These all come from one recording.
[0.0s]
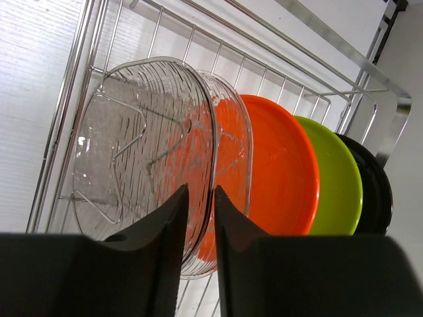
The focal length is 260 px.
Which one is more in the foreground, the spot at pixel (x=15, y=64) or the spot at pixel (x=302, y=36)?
The spot at pixel (x=15, y=64)
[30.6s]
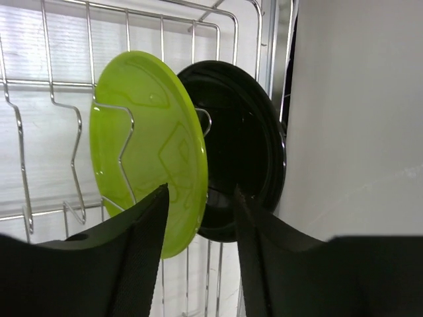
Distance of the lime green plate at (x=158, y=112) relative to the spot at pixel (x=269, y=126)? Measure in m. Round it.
Roughly 0.07 meters
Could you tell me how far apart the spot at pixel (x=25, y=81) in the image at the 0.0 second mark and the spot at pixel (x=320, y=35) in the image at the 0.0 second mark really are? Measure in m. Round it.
Roughly 0.23 meters
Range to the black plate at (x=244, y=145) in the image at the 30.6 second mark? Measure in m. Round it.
Roughly 0.19 meters
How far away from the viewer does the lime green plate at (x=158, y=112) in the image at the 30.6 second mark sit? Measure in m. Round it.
Roughly 0.17 meters
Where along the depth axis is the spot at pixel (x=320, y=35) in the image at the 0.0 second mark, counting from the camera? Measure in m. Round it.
Roughly 0.19 meters
